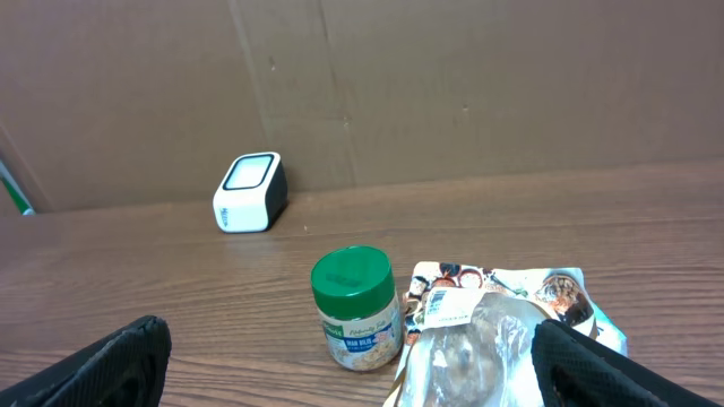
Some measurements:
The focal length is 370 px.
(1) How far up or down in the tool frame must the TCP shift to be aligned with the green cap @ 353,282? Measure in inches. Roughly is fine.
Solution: down 4in
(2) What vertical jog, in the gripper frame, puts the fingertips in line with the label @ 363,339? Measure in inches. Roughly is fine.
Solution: down 6in
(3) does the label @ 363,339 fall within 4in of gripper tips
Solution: nope
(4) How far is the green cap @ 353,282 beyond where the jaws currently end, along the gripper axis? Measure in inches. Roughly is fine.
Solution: 6in
